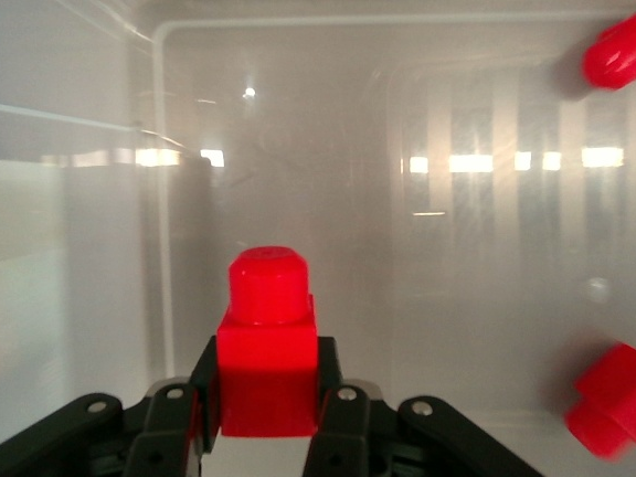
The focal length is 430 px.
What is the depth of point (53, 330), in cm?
25.1
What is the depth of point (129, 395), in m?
0.25
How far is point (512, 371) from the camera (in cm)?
24.2
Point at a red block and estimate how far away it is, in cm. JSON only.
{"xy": [266, 350], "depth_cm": 13.1}
